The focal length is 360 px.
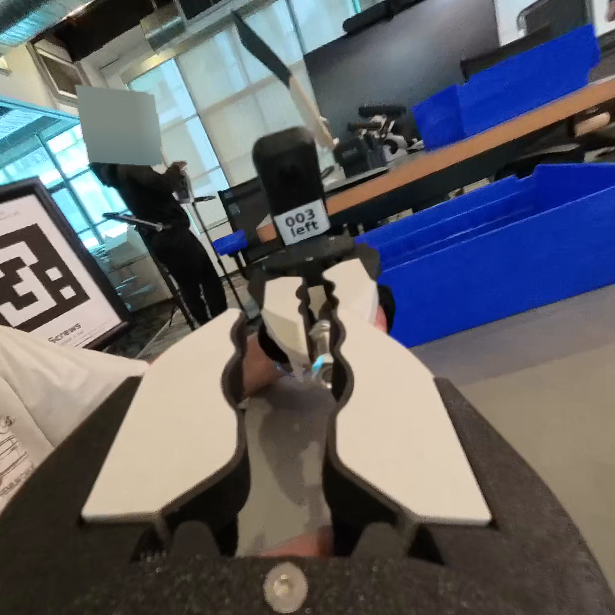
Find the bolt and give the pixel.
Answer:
(320, 340)

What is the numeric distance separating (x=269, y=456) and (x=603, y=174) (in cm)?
47.0

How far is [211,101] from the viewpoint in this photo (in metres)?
4.848

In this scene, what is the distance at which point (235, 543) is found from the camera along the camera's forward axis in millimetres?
249

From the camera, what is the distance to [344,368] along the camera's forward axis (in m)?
0.097

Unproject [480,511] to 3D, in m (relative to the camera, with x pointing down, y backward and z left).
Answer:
(0.036, -0.061, -0.030)

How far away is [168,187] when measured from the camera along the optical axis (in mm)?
2129

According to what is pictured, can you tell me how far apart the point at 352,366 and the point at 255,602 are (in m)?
0.060

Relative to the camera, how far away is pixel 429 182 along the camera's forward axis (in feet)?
2.614

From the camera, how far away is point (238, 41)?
15.117 feet

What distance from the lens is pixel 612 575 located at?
168mm

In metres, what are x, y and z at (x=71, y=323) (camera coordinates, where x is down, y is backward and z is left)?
(0.034, -0.627, 0.432)

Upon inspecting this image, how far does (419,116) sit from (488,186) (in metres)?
0.483

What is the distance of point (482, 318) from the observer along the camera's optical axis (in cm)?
40.4
